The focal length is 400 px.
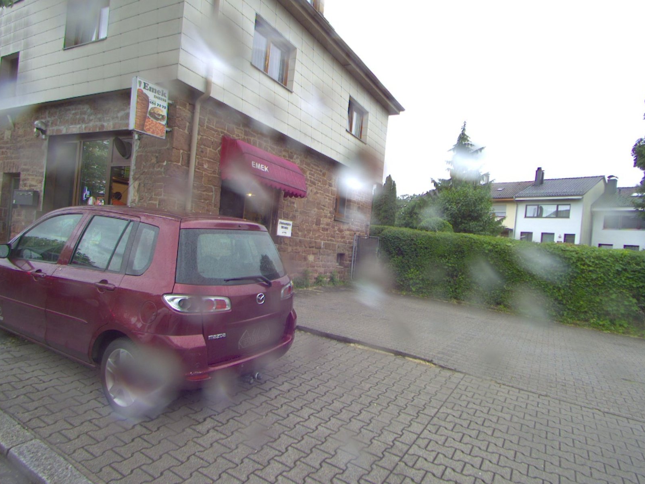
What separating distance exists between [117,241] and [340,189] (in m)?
10.5

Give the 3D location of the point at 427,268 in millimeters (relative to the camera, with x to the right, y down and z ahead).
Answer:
(3361, 824, 12603)

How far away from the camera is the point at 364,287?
13491 millimetres

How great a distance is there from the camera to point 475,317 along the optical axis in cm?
957

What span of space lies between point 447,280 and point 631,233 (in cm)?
3387

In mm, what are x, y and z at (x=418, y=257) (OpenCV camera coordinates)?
(3130, 476, 12836)

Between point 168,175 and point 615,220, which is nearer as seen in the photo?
point 168,175

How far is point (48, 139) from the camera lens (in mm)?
9837

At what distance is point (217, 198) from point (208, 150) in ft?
3.15

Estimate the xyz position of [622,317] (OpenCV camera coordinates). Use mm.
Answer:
(7786, 1879, 10056)

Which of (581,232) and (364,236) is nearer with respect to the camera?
(364,236)

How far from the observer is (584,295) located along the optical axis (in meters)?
10.4

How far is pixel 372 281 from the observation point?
537 inches

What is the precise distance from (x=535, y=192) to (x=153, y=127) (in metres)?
40.0

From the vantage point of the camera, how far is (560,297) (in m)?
10.8

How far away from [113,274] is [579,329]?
10.7 metres

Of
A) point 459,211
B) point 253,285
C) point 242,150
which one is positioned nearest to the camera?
point 253,285

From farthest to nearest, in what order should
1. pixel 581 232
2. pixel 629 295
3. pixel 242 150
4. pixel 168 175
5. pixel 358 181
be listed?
pixel 581 232 → pixel 358 181 → pixel 629 295 → pixel 242 150 → pixel 168 175

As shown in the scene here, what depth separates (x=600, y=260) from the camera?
1045 centimetres

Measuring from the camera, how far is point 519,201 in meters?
40.1

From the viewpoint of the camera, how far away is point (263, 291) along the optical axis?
132 inches

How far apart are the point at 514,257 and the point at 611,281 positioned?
239 cm

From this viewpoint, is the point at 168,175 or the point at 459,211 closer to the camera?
the point at 168,175
